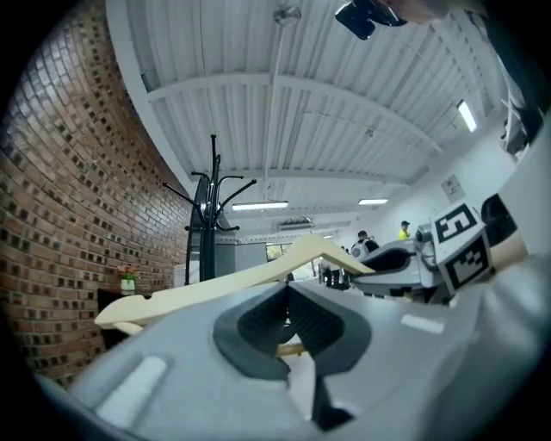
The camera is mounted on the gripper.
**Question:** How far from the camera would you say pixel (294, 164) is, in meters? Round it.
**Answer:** 2.15 meters

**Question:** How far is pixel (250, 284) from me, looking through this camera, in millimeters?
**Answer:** 109 millimeters

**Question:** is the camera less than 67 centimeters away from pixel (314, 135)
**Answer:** No

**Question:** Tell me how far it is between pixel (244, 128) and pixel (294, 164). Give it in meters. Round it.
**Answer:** 1.02 meters

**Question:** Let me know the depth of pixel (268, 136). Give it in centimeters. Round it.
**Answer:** 149 centimeters

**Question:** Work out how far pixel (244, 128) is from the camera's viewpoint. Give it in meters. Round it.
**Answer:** 1.44 meters

